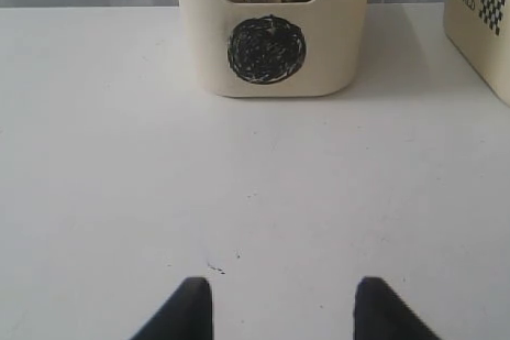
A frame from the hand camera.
> Relative to the gripper, how far over to the left or right is the circle bin at <257, 50>? Roughly is fine.
Left by 0.02 meters
> how far away is the circle bin at <257, 50> from the camera in this shot
Roughly is fine.
0.46 meters
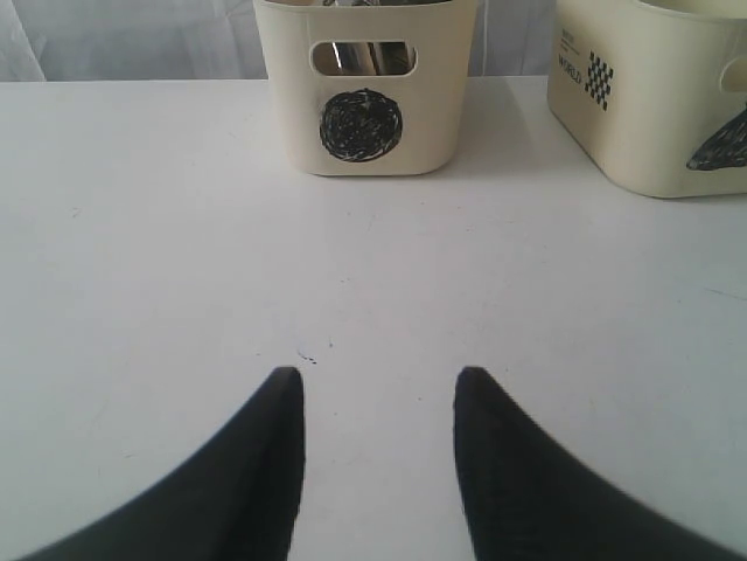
> Relative to the gripper, how far over to the left or right is the circle bin at <348, 125>? Roughly is fine.
Left by 0.02 meters
> how far away is the circle bin at <348, 125> from the camera in this shot
Roughly is fine.
0.46 meters
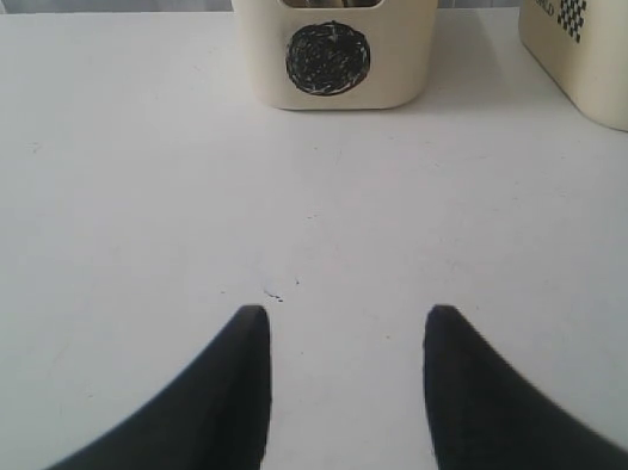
> how far away is the circle bin at <332, 56> from the camera in this shot
Roughly is fine.
0.46 meters
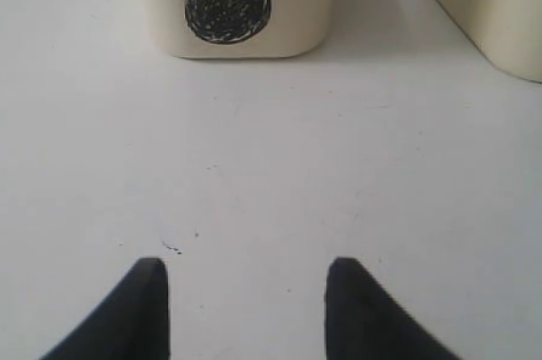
> how far away is the circle bin at <232, 4> from the camera in this shot
Roughly is fine.
0.46 meters
